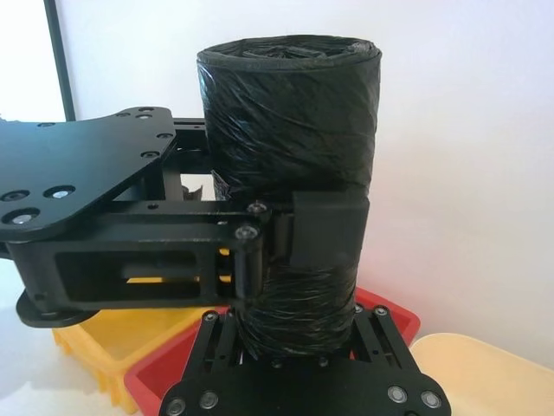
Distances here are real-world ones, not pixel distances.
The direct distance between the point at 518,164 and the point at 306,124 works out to 313 millimeters.
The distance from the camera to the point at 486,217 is 341 millimeters.
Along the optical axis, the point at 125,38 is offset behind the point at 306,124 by 548 millimeters.
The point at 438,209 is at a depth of 373 millimeters.
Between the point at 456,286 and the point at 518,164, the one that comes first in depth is the point at 518,164.
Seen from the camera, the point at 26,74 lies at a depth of 831 millimeters.
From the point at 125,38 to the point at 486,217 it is 660 millimeters.
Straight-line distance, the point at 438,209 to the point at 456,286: 93 millimeters.
